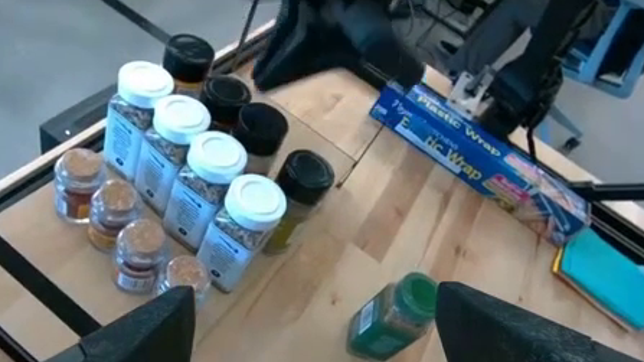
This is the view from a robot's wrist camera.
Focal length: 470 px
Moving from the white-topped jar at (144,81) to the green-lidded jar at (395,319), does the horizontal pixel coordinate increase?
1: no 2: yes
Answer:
2
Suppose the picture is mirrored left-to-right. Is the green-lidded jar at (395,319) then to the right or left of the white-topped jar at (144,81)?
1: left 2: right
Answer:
1
